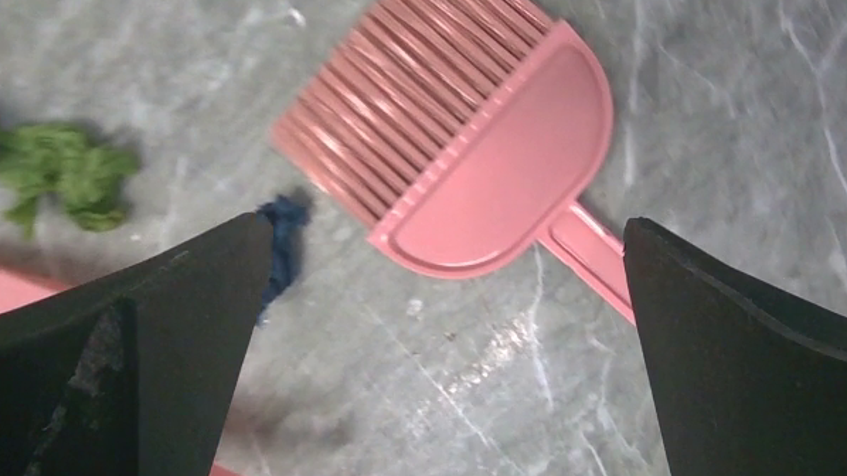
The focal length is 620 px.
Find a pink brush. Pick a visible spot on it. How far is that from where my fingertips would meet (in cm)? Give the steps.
Where the fingertips would meet: pixel (442, 228), depth ≈ 14.9 cm
Pink brush: pixel (448, 125), depth ≈ 25.6 cm
Forward = object depth - fingertip depth = 25.6 - 14.9 = 10.7 cm
Right of the fingertips ≈ -0.2 cm
Down from the fingertips ≈ -3.0 cm
Distance = sqrt(forward^2 + right^2 + down^2) = sqrt(10.7^2 + (-0.2)^2 + (-3.0)^2) = 11.1 cm
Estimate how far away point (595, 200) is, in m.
0.254
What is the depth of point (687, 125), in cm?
24.6
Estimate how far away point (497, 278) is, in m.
0.264
